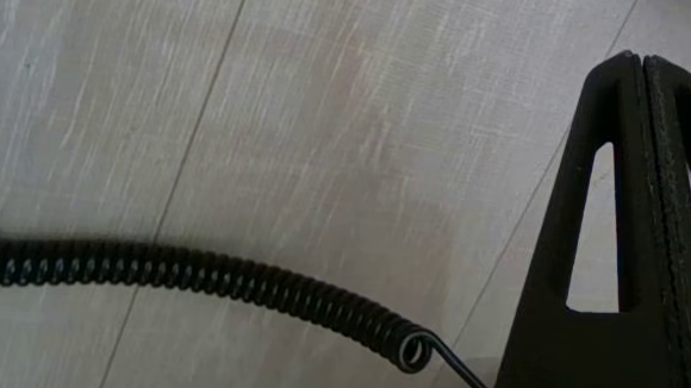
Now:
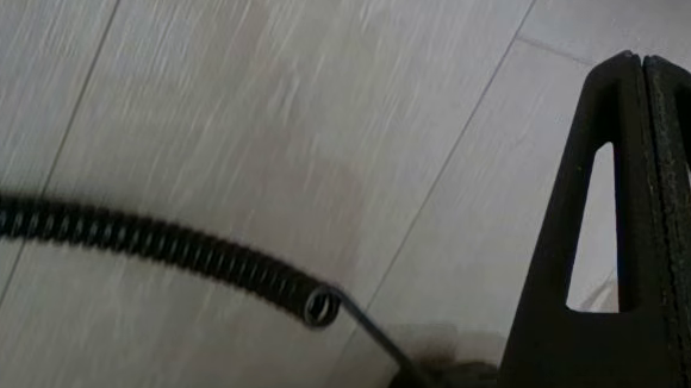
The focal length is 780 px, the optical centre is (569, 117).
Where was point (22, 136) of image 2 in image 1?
[136, 187]
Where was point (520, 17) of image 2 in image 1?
[601, 55]
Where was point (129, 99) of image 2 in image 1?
[232, 149]
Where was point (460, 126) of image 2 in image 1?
[544, 164]
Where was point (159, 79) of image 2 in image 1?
[259, 129]
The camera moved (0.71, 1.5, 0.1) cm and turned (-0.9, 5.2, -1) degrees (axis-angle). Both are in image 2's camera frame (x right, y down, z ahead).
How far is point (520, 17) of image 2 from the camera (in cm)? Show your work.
In image 1: (601, 55)
Lens distortion: small
Without the rotation = (601, 55) rotated by (0.9, -5.2, 1) degrees = (531, 43)
Shift in y = 43 - 17 = 26 px
Pixels from centre = 43 - 117 = -74 px
Depth = (focal length × move down - pixels from centre × move ahead) / shift = (780 × 1.5 - (-74) × 0.1) / 26 = (1170 - (-7.4)) / 26 = 1177.4 / 26 = 45.3 cm
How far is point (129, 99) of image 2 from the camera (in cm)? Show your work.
In image 1: (232, 149)
Lens distortion: small
Without the rotation = (232, 149) rotated by (0.9, -5.2, 1) degrees = (144, 131)
Shift in y = 131 - 99 = 32 px
Pixels from centre = 131 - 117 = 14 px
Depth = (focal length × move down - pixels from centre × move ahead) / shift = (780 × 1.5 - 14 × 0.1) / 32 = (1170 - 1.4) / 32 = 1168.6 / 32 = 36.5 cm
